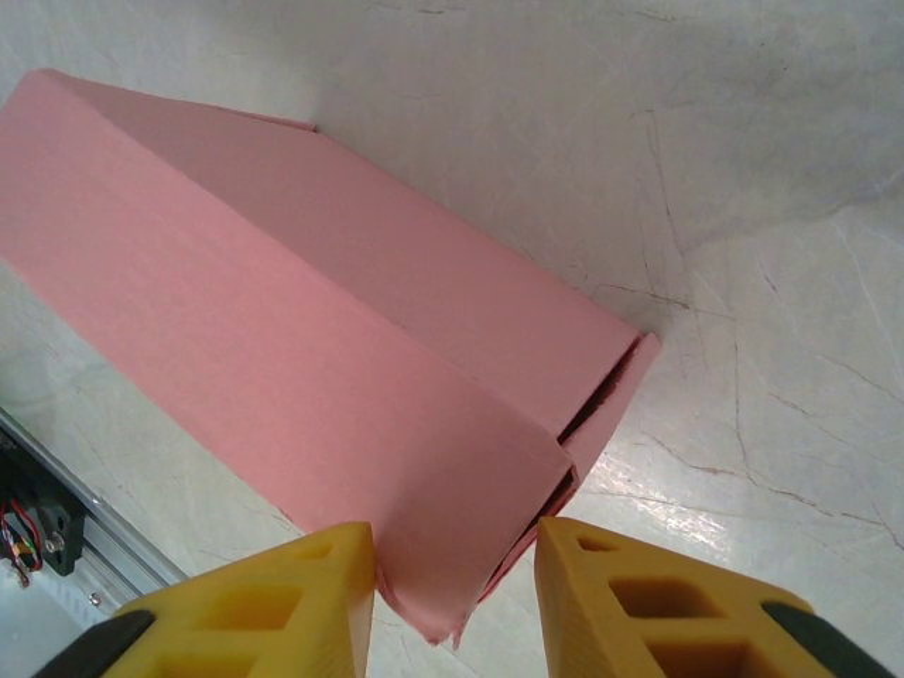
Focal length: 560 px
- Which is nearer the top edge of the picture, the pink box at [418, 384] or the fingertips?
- the pink box at [418, 384]
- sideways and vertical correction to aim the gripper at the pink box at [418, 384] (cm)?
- 0.6 cm to the left, 2.5 cm up
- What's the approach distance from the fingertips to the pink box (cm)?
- 1.3 cm
